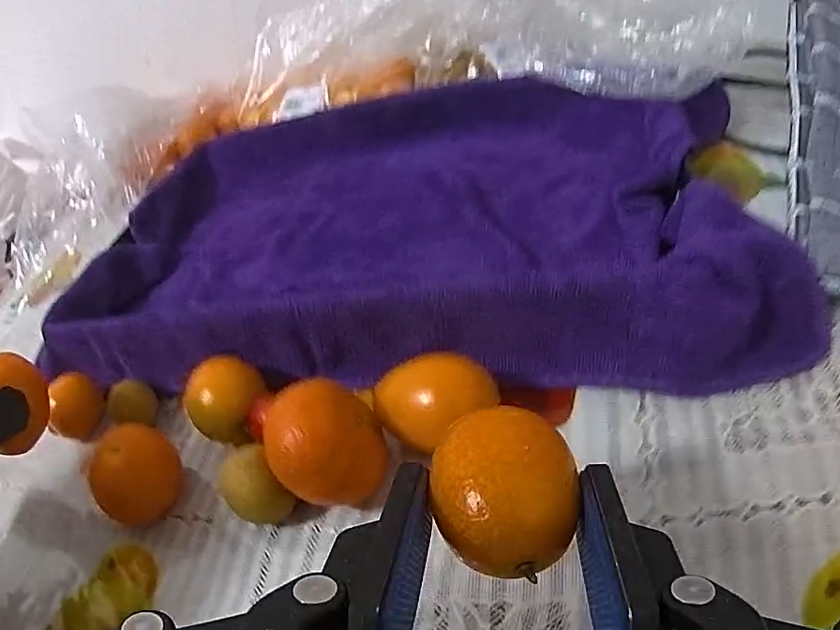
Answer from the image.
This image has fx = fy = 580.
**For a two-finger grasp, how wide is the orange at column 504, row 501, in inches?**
roughly 1.1 in

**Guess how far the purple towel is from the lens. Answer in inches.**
Somewhere near 10.3 in.

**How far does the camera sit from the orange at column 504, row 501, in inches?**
Looks like 3.9 in.

